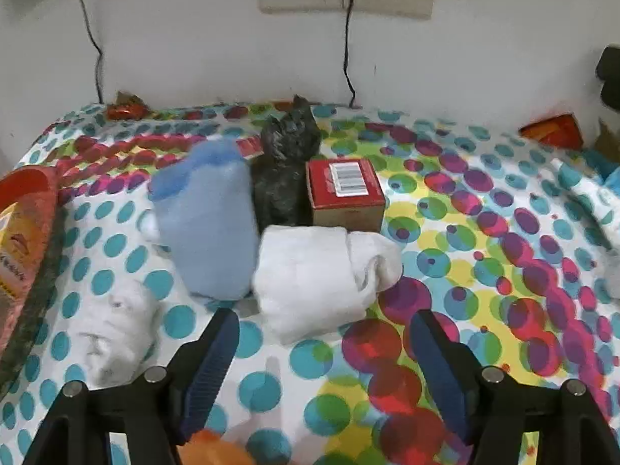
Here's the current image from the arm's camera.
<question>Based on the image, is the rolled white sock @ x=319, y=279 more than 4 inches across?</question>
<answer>no</answer>
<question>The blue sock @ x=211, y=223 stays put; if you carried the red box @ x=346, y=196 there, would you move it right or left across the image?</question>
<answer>left</answer>
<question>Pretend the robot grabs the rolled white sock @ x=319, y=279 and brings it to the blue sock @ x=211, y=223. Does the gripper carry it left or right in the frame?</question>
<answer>left</answer>
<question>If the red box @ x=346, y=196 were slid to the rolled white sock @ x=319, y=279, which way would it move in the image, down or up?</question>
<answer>down</answer>
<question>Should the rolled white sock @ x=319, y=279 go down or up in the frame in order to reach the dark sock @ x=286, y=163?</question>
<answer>up</answer>
